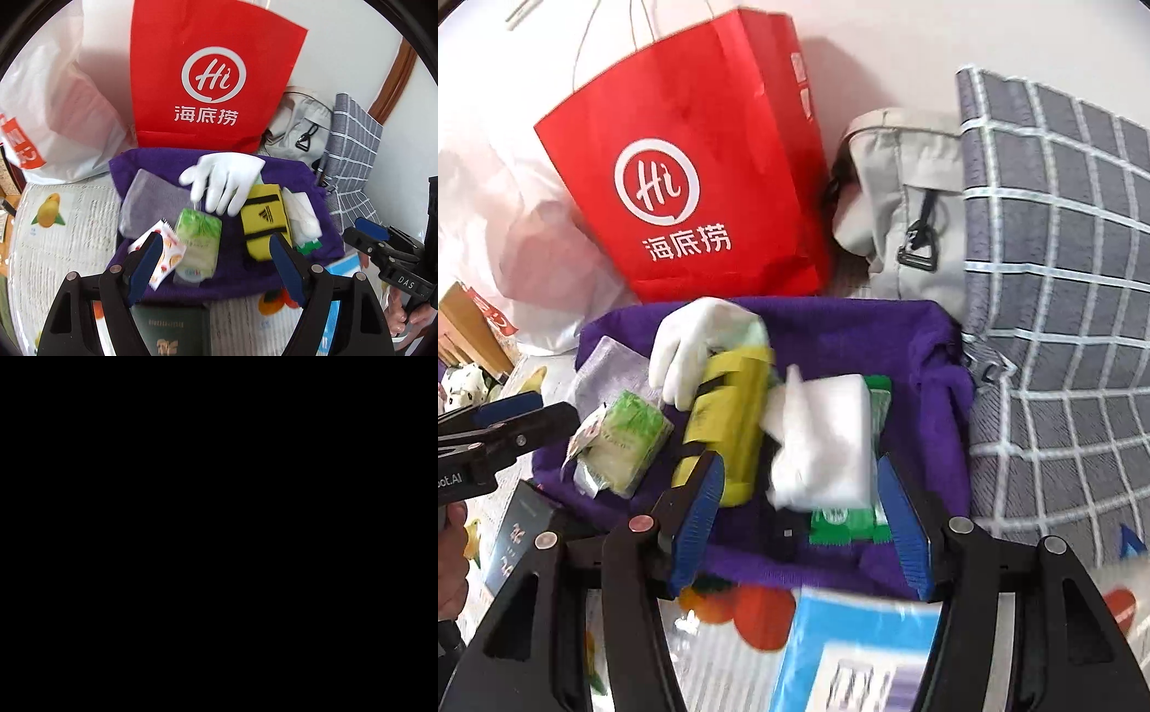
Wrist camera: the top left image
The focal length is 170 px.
<question>Please compute the straight-line distance between the pouch located at (x=264, y=222) and the paper bag located at (x=207, y=81). Tell me briefly.</question>
<answer>Looks like 200mm.</answer>
<question>Tell me if the paper bag located at (x=207, y=81) is farther away than the towel located at (x=325, y=236).</question>
<answer>No.</answer>
<question>Need the closer of the spot at (x=346, y=152) and the pouch located at (x=264, y=222) to the camera. Answer in a sentence.</question>
<answer>The pouch located at (x=264, y=222) is closer to the camera.</answer>
<question>Distance from the spot at (x=304, y=237) to the towel located at (x=325, y=236)? Answer in a sentence.</question>
<answer>It comes to 69mm.</answer>
